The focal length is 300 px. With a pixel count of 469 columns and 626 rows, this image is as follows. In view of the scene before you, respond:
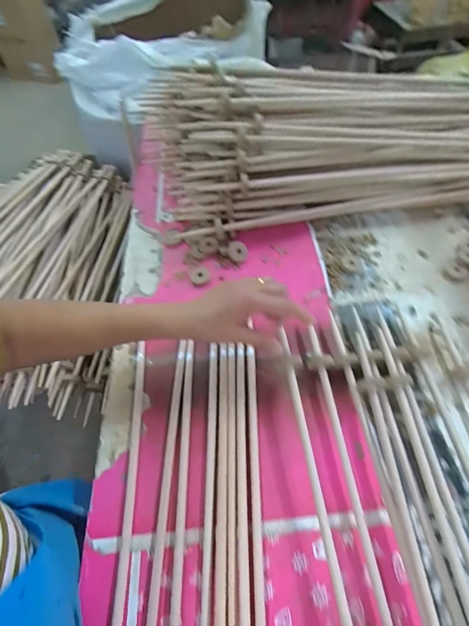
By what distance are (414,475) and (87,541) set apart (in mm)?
385

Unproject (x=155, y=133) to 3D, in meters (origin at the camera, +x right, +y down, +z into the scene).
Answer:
(-0.191, -0.434, 0.727)

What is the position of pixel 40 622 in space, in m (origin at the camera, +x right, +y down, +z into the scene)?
(-0.139, 0.222, 0.216)

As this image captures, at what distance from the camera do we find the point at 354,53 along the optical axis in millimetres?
1630

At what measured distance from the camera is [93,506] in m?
0.354

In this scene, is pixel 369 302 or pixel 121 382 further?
pixel 369 302

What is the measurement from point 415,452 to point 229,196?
469 mm

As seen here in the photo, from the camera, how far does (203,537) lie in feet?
1.109

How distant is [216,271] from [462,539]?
1.536 ft

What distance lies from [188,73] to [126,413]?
0.571 meters

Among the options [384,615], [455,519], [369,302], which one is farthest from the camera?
[369,302]

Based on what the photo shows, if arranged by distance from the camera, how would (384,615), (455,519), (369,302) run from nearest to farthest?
(384,615) < (455,519) < (369,302)

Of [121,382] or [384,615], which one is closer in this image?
[384,615]

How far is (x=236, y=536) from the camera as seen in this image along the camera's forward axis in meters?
0.336

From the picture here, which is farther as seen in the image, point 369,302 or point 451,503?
point 369,302

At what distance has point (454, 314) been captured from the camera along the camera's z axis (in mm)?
477

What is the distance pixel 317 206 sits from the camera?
0.538 meters

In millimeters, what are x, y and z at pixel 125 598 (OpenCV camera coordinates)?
(-113, 295, 312)

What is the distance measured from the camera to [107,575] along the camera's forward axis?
0.323 metres

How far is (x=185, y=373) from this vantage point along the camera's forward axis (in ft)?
1.426

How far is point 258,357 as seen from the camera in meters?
0.435

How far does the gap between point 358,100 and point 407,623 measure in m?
0.728
